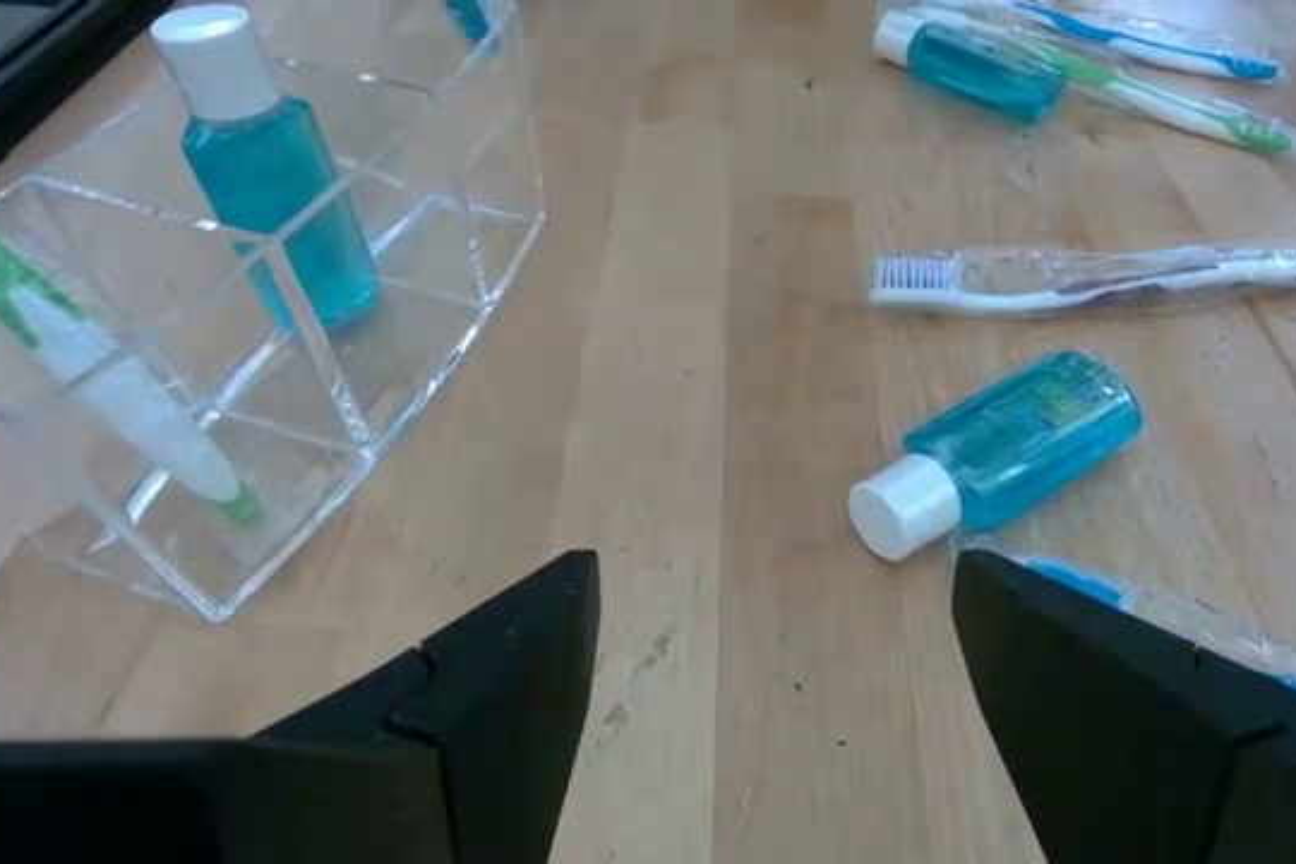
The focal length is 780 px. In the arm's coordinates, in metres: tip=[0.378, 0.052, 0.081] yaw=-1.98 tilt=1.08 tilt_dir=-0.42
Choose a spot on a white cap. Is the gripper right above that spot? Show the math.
White cap: at (906, 505)
Spot straight below the gripper: (741, 780)
Offset right in the image ≈ 0.043 m
Offset up in the image ≈ 0.060 m
Image right, in the arm's axes = (cos(yaw), sin(yaw)) = (cos(-1.98), sin(-1.98)) = (-0.398, -0.917)
Image up, in the arm's axes = (-sin(yaw), cos(yaw)) = (0.917, -0.398)
Move = offset right × image right + offset up × image up = 0.043 × (-0.398, -0.917) + 0.060 × (0.917, -0.398) = (0.038, -0.063) m
Goal = tip + move = (0.378, 0.052) + (0.038, -0.063) = (0.416, -0.011) m
Length of the move = √(0.038² + (-0.063)²) = 0.074 m
Lined up (within 0.02 m)? 0.074 ≥ 0.02, so no
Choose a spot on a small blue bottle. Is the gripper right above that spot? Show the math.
Small blue bottle: at (1035, 430)
Spot straight below the gripper: (741, 780)
Offset right in the image ≈ 0.083 m
Offset up in the image ≈ 0.086 m
Image right, in the arm's axes = (cos(yaw), sin(yaw)) = (cos(-1.98), sin(-1.98)) = (-0.398, -0.917)
Image up, in the arm's axes = (-sin(yaw), cos(yaw)) = (0.917, -0.398)
Move = offset right × image right + offset up × image up = 0.083 × (-0.398, -0.917) + 0.086 × (0.917, -0.398) = (0.046, -0.110) m
Goal = tip + move = (0.378, 0.052) + (0.046, -0.110) = (0.424, -0.058) m
Length of the move = √(0.046² + (-0.110)²) = 0.119 m
Lined up (within 0.02 m)? 0.119 ≥ 0.02, so no
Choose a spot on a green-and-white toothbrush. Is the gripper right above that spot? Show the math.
Green-and-white toothbrush: at (1210, 118)
Spot straight below the gripper: (741, 780)
Offset right in the image ≈ 0.219 m
Offset up in the image ≈ 0.279 m
Image right, in the arm's axes = (cos(yaw), sin(yaw)) = (cos(-1.98), sin(-1.98)) = (-0.398, -0.917)
Image up, in the arm's axes = (-sin(yaw), cos(yaw)) = (0.917, -0.398)
Move = offset right × image right + offset up × image up = 0.219 × (-0.398, -0.917) + 0.279 × (0.917, -0.398) = (0.169, -0.312) m
Goal = tip + move = (0.378, 0.052) + (0.169, -0.312) = (0.547, -0.260) m
Length of the move = √(0.169² + (-0.312)²) = 0.355 m
Lined up (within 0.02 m)? 0.355 ≥ 0.02, so no
